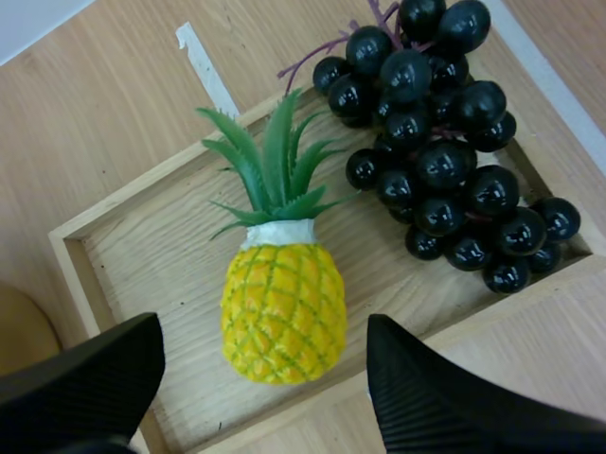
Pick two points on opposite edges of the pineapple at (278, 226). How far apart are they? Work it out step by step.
Real span ≈ 11.5 cm
Opposite edges: (268, 122), (294, 383)
Span in pixels = √((294 - 268)² + (383 - 122)²) = 262 px
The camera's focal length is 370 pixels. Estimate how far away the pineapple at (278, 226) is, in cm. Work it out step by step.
Depth = focal length · real span / span in pixels = 370 · 11.5 / 262 = 16.2 cm
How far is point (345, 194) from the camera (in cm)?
20.8
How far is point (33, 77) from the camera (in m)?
0.265
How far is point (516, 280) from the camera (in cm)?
16.5
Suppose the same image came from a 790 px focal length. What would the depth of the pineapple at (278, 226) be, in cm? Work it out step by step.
Depth = focal length · real span / span in pixels = 790 · 11.5 / 262 = 34.7 cm
